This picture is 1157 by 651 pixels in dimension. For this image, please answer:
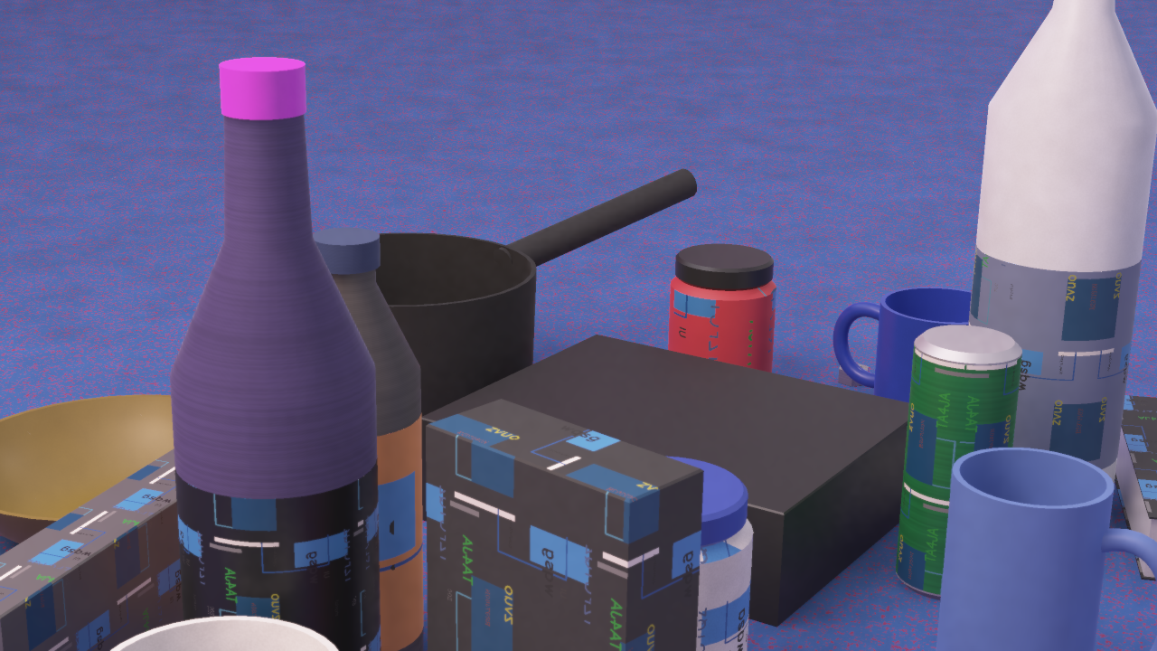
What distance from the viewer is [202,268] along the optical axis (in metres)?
1.45

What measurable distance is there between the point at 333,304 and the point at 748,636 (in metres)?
0.32

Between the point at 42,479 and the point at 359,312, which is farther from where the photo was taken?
the point at 42,479

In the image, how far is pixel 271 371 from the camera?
2.046ft

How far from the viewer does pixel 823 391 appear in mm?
1011

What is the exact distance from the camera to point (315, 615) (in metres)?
0.65

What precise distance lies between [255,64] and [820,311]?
80.7cm

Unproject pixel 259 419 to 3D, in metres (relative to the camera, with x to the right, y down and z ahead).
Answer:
(-0.113, 0.034, 0.624)

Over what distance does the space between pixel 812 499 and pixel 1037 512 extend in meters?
0.16

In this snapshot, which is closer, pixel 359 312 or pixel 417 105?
pixel 359 312

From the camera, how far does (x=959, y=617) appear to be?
767 millimetres

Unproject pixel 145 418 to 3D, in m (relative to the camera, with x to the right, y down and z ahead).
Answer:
(-0.254, 0.054, 1.031)

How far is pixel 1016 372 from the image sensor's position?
865 mm

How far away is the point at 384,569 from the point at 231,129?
24.9 centimetres

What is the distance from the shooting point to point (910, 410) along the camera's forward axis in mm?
886

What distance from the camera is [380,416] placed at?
0.77 meters

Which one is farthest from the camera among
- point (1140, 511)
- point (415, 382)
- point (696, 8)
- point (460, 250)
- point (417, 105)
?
point (696, 8)
